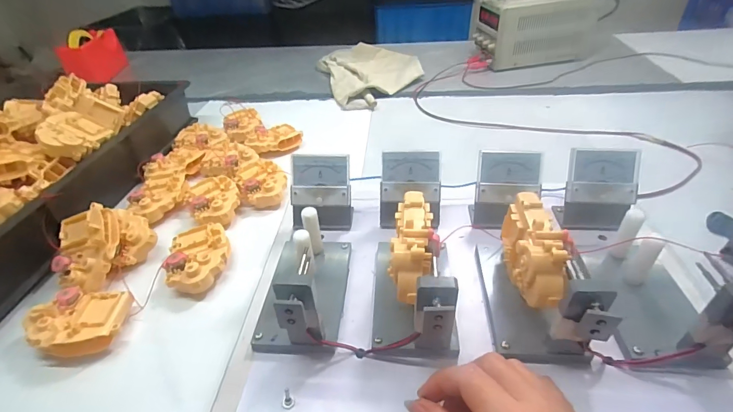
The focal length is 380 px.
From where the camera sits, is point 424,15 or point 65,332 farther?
point 424,15

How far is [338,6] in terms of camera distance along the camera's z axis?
1919mm

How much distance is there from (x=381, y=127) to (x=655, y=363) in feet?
1.883

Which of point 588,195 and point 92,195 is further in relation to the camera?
point 92,195

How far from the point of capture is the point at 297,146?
0.696 m

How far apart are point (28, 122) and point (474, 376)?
0.625 m

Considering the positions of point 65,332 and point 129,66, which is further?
point 129,66

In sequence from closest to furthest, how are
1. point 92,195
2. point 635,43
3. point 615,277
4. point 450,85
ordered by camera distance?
1. point 615,277
2. point 92,195
3. point 450,85
4. point 635,43

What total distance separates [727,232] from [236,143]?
714mm

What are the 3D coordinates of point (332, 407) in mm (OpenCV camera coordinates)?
(-24, 144, 273)

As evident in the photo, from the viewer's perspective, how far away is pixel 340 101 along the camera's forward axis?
0.840 m

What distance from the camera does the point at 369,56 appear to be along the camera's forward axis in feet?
3.556

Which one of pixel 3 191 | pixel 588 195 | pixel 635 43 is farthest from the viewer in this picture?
pixel 635 43

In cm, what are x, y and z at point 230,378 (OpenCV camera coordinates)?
(-10.5, 13.4, 29.4)

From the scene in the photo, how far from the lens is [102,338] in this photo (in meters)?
0.381

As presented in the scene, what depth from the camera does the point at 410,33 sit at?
2.031 meters

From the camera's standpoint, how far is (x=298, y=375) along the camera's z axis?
293 mm

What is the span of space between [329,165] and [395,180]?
0.237 ft

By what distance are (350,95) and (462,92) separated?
0.257m

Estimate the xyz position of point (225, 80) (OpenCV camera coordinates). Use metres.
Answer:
(-0.402, -0.357, 1.080)

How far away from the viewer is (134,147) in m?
0.609

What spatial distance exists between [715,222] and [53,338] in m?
0.768

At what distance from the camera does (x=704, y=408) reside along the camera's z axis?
0.847 feet
